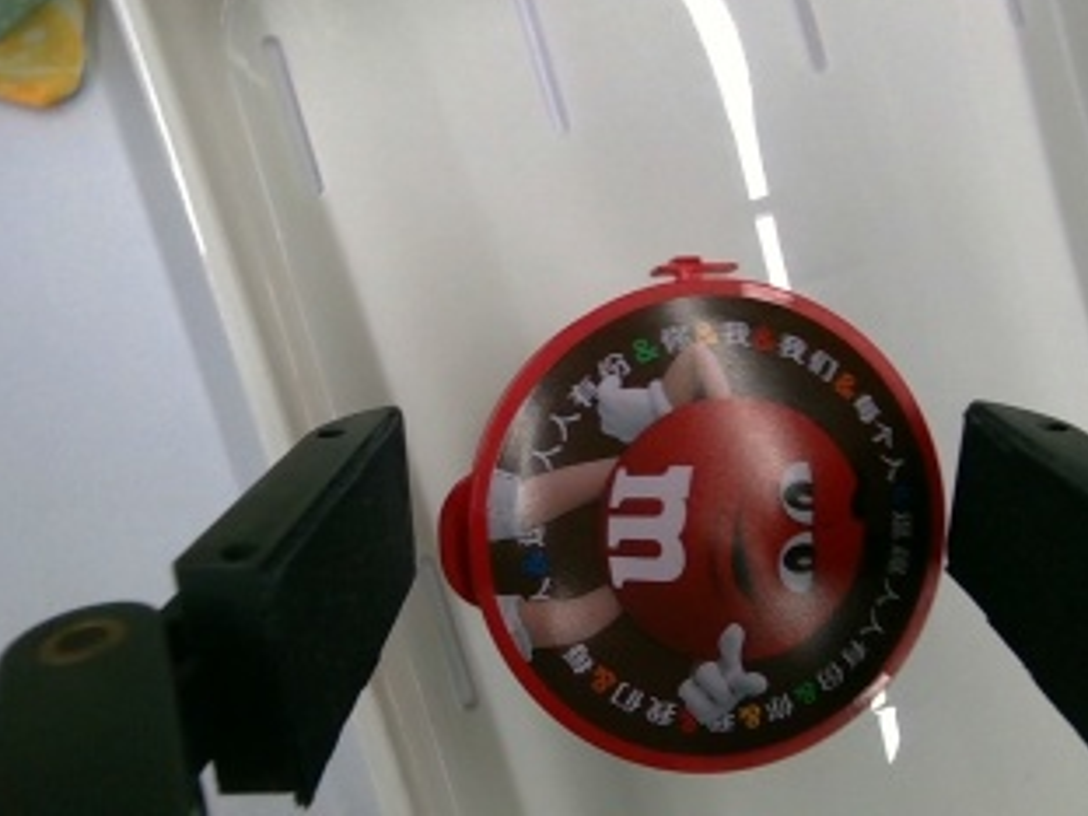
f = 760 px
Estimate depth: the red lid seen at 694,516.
About 9.5 cm.
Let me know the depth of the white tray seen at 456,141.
Somewhere near 16.6 cm.
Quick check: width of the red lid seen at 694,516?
Something like 6.3 cm.
